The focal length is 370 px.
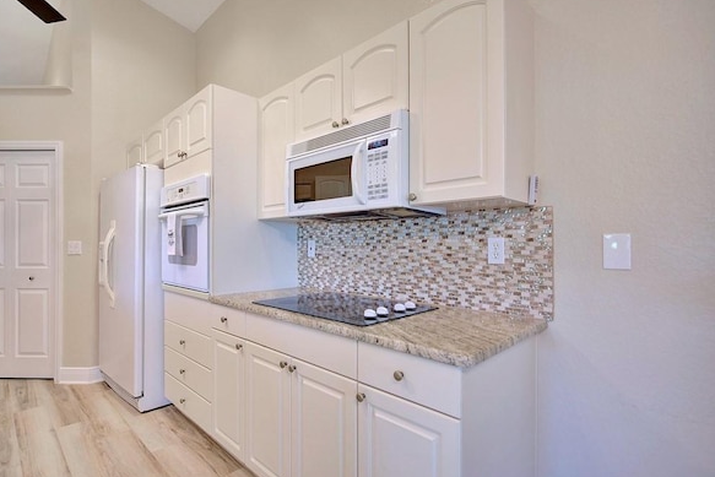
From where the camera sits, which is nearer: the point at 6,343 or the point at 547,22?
the point at 547,22

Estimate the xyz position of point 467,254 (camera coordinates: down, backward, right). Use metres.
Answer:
(0.07, -1.69, 0.49)

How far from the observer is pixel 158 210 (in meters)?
2.57

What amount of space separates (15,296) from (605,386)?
4227 millimetres

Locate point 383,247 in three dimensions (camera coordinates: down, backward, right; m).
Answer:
(0.05, -2.02, 0.14)

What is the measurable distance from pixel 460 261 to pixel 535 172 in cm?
48

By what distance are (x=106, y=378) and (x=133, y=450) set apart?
4.15ft

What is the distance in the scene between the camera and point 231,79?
3.20 meters

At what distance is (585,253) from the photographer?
142cm

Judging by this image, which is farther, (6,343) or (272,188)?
(6,343)

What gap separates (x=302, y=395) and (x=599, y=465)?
112cm

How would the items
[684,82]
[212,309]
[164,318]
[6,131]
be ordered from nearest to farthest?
[684,82] < [212,309] < [164,318] < [6,131]

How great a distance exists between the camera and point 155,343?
8.24ft

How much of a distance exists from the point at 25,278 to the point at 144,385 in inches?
67.1

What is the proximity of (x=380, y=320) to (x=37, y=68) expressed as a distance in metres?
5.59

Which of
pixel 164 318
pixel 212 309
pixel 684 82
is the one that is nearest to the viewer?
pixel 684 82

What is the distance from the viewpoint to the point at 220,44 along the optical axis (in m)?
3.37

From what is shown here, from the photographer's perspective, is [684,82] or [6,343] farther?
[6,343]

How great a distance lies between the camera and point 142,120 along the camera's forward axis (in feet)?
11.1

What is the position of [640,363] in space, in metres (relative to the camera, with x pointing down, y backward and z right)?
(0.43, -1.31, 0.97)

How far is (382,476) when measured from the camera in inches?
47.6

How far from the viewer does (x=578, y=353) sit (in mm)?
1438

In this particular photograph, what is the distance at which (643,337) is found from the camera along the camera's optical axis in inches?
51.7
